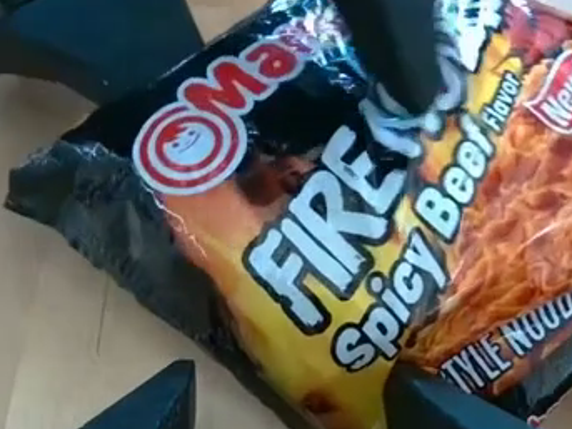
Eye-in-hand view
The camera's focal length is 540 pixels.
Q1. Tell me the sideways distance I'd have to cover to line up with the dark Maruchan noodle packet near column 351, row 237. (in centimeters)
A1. 1.1 cm right

